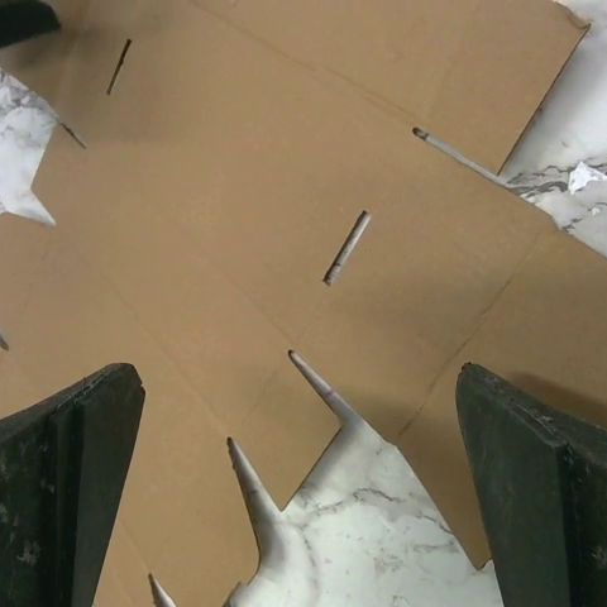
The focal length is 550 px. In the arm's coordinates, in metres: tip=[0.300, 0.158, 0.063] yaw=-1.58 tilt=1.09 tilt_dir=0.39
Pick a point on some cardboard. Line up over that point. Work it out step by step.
Cardboard: pixel (243, 106)
Going straight down, the gripper lands at: (386, 371)
Error right in the picture ≈ -0.063 m
Error up in the picture ≈ 0.110 m
Picture right, in the arm's axes = (cos(yaw), sin(yaw)) = (cos(-1.58), sin(-1.58)) = (-0.009, -1.000)
Picture up, in the arm's axes = (-sin(yaw), cos(yaw)) = (1.000, -0.009)
Move = error right × picture right + error up × picture up = -0.063 × (-0.009, -1.000) + 0.110 × (1.000, -0.009) = (0.111, 0.062) m
Goal = tip + move = (0.300, 0.158) + (0.111, 0.062) = (0.411, 0.220) m
Length of the move = √(0.111² + 0.062²) = 0.127 m
Lined up before moving (within 0.02 m)? 0.127 ≥ 0.02, so no
